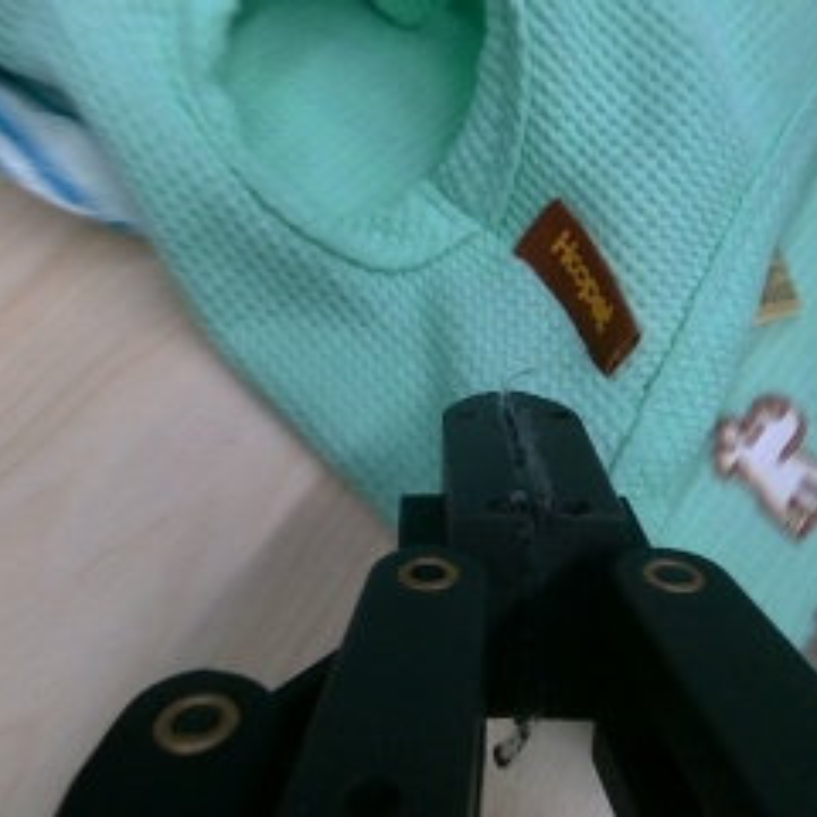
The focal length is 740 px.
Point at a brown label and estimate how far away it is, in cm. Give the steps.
Location: (556, 246)
Edges: (534, 219), (630, 351)
Size in the image = √((630 - 534)² + (351 - 219)²) = 163 px
Actual size ≈ 2.8 cm
Depth = focal length × actual size / size in the image = 740 × 2.8 / 163 = 12.7 cm
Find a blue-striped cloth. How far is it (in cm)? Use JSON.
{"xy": [15, 120], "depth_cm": 13.3}
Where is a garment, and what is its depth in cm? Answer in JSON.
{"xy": [342, 141], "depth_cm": 14.5}
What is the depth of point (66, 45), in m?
0.123
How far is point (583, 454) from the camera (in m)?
0.087
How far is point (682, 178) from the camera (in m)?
0.128
